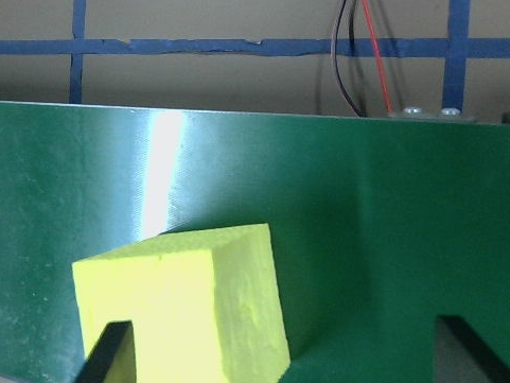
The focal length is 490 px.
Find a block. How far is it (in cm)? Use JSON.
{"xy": [196, 292], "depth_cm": 16.8}
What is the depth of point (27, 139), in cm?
27.1
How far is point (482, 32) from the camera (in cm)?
24.6
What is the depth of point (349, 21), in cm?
27.0
